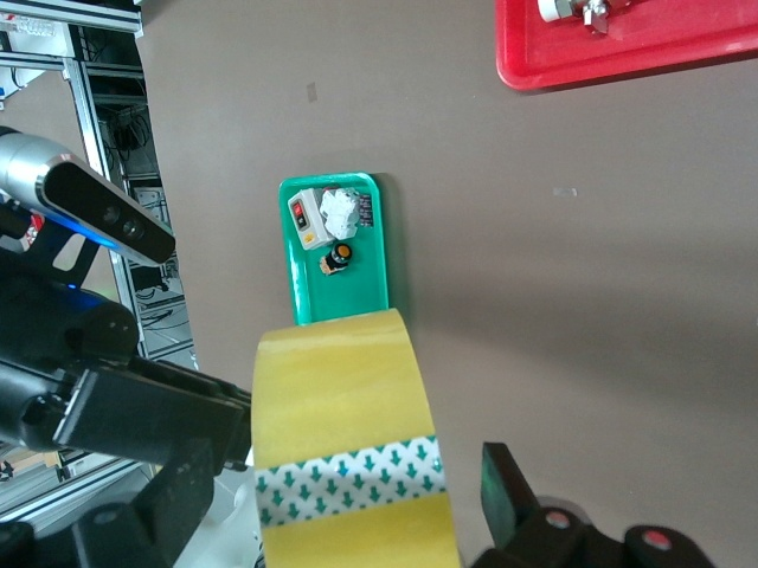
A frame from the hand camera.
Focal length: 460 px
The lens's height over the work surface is 553 mm.
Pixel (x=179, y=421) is 480 mm above the work surface.
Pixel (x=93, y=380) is 510 mm above the work surface.
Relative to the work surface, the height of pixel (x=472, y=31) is 0 mm.
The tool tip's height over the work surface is 461 mm.
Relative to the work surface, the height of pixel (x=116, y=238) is 478 mm.
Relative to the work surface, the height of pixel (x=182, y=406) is 477 mm.
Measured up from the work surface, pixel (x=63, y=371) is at 517 mm.
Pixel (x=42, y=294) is 513 mm above the work surface.
